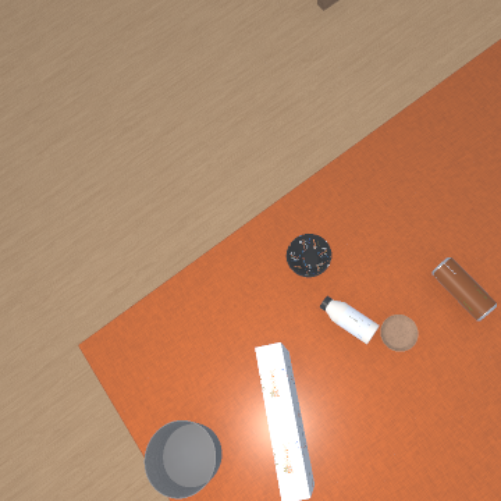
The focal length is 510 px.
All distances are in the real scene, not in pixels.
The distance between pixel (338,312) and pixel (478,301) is 27 centimeters.
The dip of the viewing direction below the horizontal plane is 70 degrees.
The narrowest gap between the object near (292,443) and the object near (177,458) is 11 centimeters.
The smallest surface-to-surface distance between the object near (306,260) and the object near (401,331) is 16 centimeters.
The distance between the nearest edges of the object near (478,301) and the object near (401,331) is 9 centimeters.
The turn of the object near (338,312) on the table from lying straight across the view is 37 degrees.
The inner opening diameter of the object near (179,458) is 13 centimeters.
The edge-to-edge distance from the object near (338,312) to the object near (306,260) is 5 centimeters.
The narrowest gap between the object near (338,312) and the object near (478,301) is 15 centimeters.
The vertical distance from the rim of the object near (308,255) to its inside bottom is 4 centimeters.
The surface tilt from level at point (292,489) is 0 degrees.
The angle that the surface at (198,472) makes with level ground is 0 degrees.
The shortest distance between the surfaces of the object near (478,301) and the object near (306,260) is 21 centimeters.
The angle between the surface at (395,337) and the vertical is 89 degrees.
